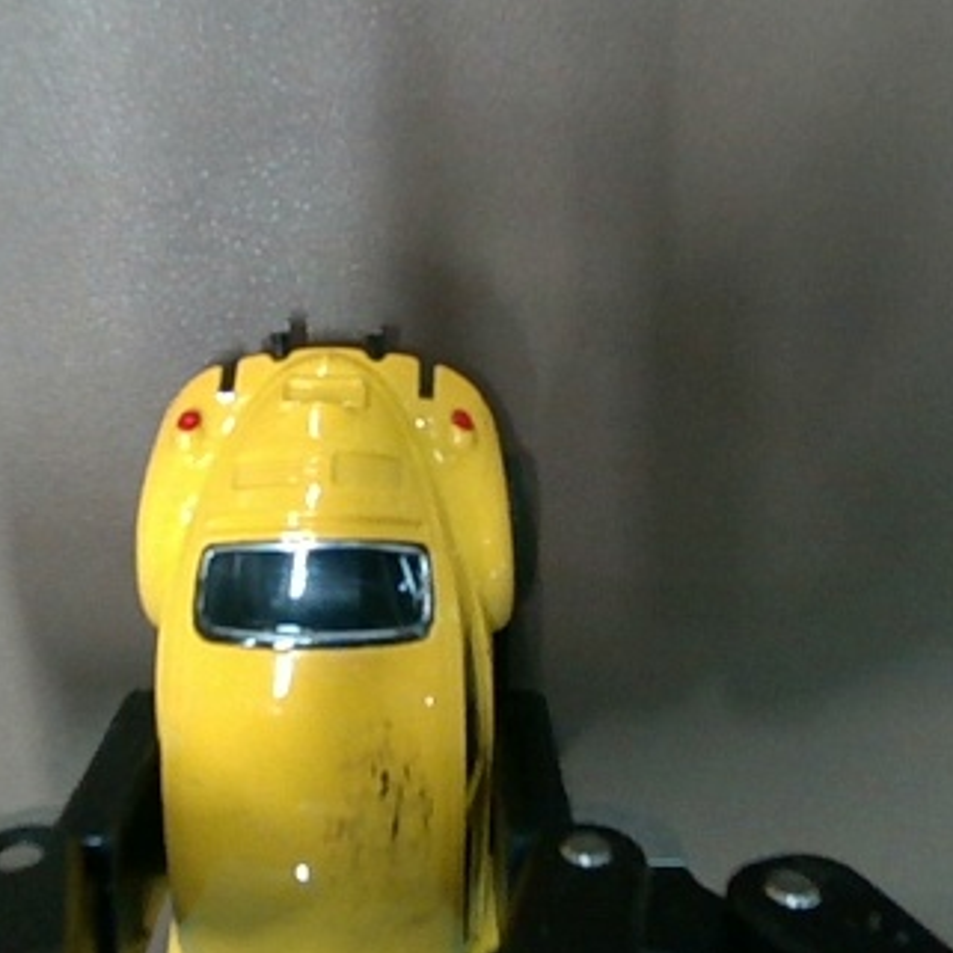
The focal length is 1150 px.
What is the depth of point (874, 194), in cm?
14.1
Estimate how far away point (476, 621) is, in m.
0.135
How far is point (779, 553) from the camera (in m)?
0.154
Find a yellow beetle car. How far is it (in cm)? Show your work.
Pixel: (325, 529)
Endpoints: (155, 676), (491, 676)
Size in the image = 491 − 155 = 336 px
True size ≈ 3.9 cm
Distance = focal length × true size / size in the image = 1150 × 3.9 / 336 = 13.3 cm
